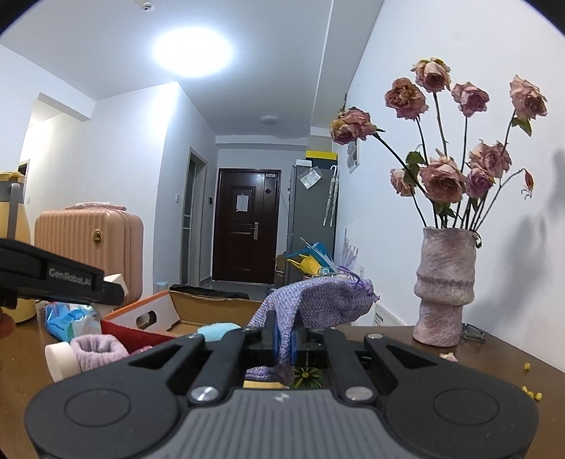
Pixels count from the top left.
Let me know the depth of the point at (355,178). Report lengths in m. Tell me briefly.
I'd estimate 2.15 m.
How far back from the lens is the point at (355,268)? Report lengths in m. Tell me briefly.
That's 2.06 m.
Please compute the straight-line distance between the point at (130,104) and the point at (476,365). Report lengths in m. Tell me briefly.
It's about 3.73 m.
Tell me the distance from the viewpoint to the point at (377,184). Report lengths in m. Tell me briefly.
The point at (377,184) sits about 1.58 m away.
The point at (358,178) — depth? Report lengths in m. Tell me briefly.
About 2.09 m.
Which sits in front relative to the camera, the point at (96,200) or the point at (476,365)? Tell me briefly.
the point at (476,365)
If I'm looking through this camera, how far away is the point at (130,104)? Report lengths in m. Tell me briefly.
2.47 m, roughly.
